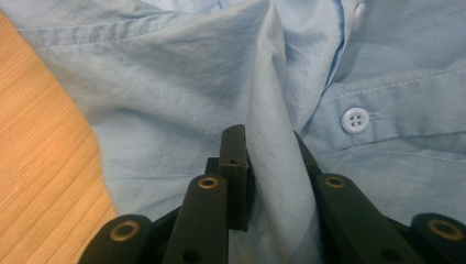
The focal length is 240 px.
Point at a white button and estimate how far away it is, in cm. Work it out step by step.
Pixel: (355, 119)
Opposite edges: (342, 121), (368, 121)
Span in the image = 368 − 342 = 26 px
Physical span ≈ 1.2 cm
Distance = focal length × physical span ÷ span in the image = 240 × 1.2 ÷ 26 = 11.1 cm
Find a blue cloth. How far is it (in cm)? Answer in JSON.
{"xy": [174, 68], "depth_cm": 11.6}
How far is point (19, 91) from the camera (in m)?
0.15
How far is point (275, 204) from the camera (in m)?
0.07
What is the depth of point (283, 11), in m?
0.12
